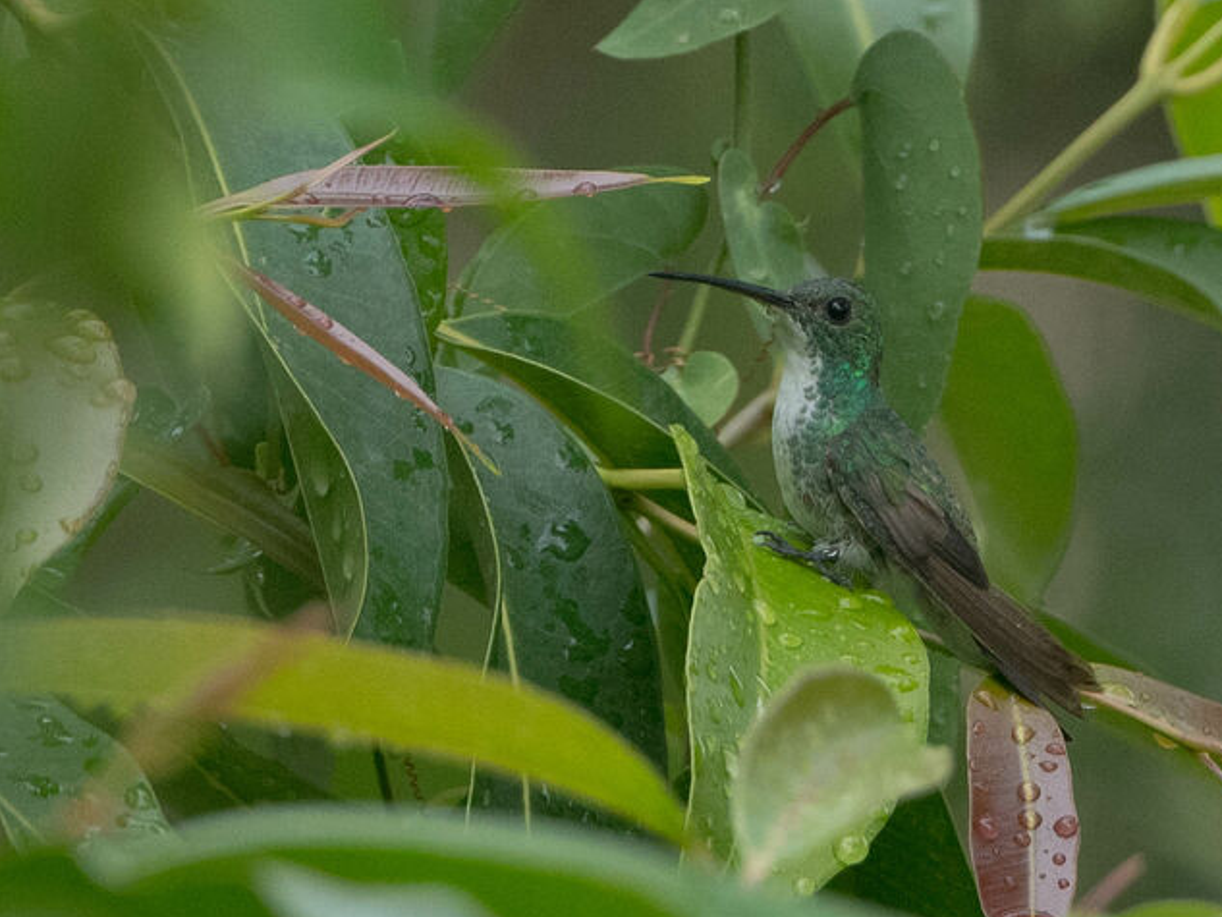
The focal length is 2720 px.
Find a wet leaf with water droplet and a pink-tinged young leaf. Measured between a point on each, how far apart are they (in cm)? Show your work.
Wet leaf with water droplet: pixel (775, 655), depth ≈ 33.8 cm
Pink-tinged young leaf: pixel (425, 190), depth ≈ 31.2 cm
Offset across the image ≈ 7.0 cm
Depth offset = 33.8 − 31.2 = 2.6 cm
Distance = √(offset across the image² + depth offset²) = √(7.0² + 2.6²) = 7.5 cm
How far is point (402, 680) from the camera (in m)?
0.253
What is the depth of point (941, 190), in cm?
40.7
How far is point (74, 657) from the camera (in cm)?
26.2
